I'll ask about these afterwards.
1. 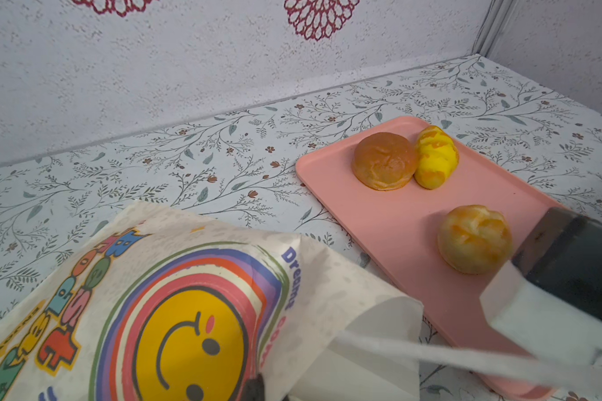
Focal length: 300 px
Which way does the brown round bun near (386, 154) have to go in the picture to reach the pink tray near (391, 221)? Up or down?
down
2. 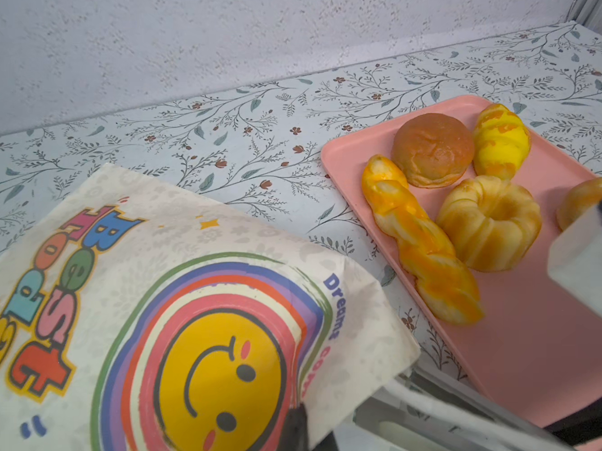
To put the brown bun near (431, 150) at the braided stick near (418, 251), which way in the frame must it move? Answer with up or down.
down
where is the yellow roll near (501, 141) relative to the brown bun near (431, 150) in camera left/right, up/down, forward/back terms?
3.4 inches right, 0.6 inches up and 0.5 inches forward
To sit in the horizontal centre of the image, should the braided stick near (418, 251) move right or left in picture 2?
left
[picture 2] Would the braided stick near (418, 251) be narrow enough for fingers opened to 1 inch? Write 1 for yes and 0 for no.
0
